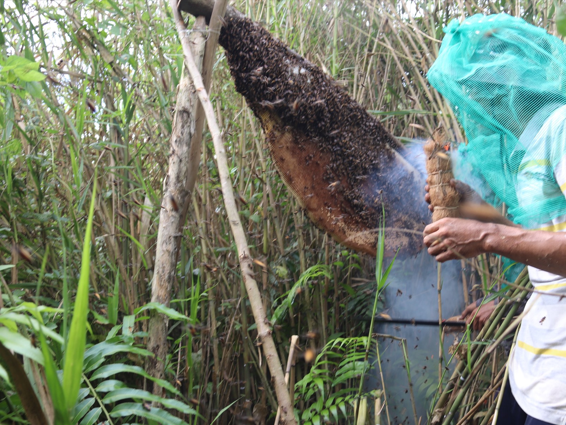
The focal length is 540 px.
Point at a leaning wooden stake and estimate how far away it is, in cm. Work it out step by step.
Pixel: (174, 211)
Opposite edges: (154, 390), (198, 19)
Size in the image = sqrt((198 - 154)^2 + (390 - 19)^2) = 374 px
Physical size: about 88.1 cm
Distance from the camera = focal length * physical size / size in the image = 540 * 88.1 / 374 = 127.2 cm
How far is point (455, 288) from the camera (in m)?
1.860
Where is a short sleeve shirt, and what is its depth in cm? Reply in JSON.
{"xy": [559, 313], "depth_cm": 112.2}
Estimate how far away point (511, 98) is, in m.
1.184
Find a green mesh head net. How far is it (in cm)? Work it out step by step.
Pixel: (515, 109)
Opposite edges: (477, 16), (562, 213)
Size in the image = sqrt((562 - 477)^2 + (213 - 16)^2) = 215 px
Physical size: about 47.3 cm
Distance from the camera = focal length * physical size / size in the image = 540 * 47.3 / 215 = 118.8 cm
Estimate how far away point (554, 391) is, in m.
1.091
